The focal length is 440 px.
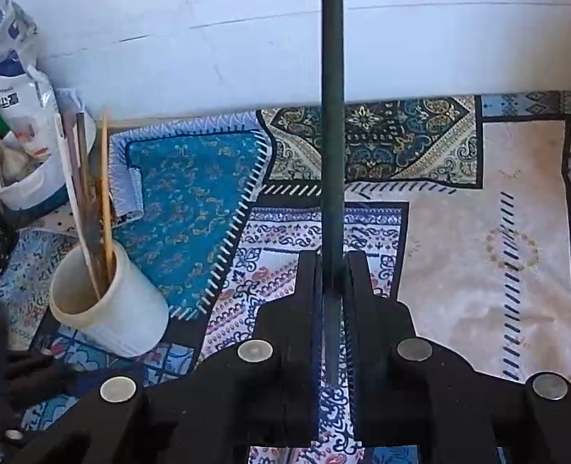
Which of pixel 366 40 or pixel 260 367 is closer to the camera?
pixel 260 367

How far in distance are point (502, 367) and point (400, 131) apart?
0.262 m

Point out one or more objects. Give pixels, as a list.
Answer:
- dark green stick (333, 116)

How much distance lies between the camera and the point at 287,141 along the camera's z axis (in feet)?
1.669

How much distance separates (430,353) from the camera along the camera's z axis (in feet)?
0.260

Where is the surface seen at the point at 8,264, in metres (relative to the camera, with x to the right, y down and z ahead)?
(-0.373, 0.059, 0.501)

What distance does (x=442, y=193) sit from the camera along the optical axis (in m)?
0.415

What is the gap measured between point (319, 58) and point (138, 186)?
289mm

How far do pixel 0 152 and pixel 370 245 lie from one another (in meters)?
0.540

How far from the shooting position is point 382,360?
0.272 feet

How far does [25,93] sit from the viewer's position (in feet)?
1.467

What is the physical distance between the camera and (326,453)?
315mm

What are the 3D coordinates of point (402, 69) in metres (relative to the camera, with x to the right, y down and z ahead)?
(0.115, -0.159, 0.397)

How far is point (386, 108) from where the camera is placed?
425 mm

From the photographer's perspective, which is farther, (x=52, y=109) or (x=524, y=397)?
(x=52, y=109)

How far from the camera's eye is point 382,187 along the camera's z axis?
440 mm

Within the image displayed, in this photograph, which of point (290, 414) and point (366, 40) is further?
point (366, 40)

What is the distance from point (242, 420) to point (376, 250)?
1.145 ft
